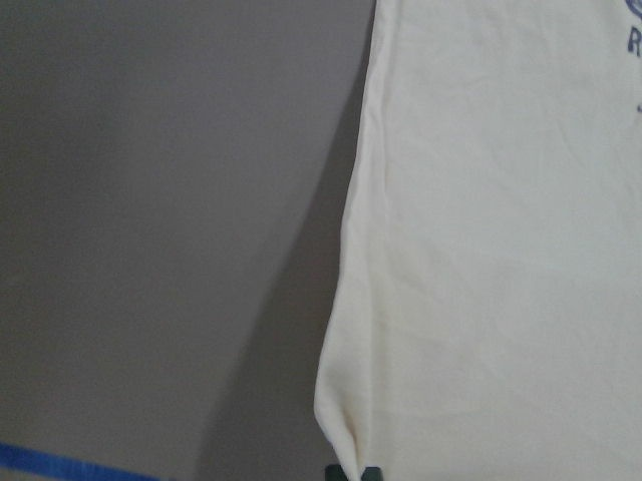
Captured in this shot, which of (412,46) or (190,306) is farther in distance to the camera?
(412,46)

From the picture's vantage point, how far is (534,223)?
244 millimetres

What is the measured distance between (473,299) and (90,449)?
0.19m

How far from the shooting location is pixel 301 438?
221mm

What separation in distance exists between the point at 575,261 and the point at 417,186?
0.09 meters

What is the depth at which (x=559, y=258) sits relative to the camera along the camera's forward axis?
9.63 inches

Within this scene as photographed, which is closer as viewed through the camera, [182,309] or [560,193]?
[182,309]

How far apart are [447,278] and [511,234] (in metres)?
0.04

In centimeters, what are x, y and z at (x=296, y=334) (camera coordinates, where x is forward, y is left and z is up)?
(22.4, 1.2, -4.4)

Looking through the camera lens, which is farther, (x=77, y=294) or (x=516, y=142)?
(x=516, y=142)

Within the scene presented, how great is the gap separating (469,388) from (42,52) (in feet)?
0.86

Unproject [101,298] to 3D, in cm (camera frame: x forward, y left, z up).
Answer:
(21.6, 10.2, -2.5)

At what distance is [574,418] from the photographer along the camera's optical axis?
237mm

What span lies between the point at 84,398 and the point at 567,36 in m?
0.31

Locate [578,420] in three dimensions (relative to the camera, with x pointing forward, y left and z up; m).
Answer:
(0.238, -0.131, -0.091)

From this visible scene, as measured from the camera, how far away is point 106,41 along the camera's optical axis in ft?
0.74

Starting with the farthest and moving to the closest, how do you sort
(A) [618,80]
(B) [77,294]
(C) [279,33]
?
(A) [618,80]
(C) [279,33]
(B) [77,294]

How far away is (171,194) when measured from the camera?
223mm

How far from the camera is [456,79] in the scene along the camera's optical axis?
0.24m

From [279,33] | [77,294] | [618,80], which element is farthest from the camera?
[618,80]

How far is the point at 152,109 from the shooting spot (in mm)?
225

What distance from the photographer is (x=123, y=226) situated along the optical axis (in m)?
0.22

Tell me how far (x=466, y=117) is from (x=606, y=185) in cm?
8.6
